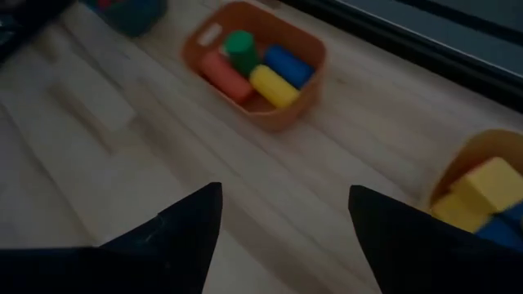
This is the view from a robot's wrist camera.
Input: What about the orange bin at (239,15), within 0.13 meters of the jaw tips? Yes or no?
Output: No
Input: What's the distance between the gripper's fingertips and the yellow block at (489,188)? Use meters. Roughly is fine.
Output: 0.17 meters
